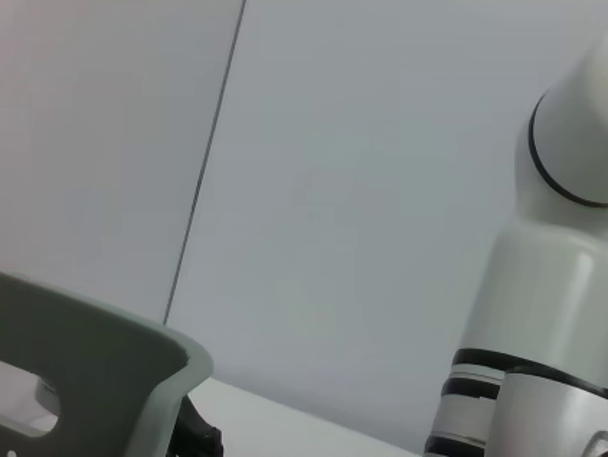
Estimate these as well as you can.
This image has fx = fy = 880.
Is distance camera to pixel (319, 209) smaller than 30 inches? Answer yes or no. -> No
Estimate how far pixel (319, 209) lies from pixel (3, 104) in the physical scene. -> 15.1 inches
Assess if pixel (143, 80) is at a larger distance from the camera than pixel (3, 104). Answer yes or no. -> Yes
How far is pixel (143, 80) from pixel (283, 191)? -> 7.9 inches
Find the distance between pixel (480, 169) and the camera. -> 34.0 inches
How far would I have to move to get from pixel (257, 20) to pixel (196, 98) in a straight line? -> 4.0 inches
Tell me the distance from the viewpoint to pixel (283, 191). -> 36.0 inches
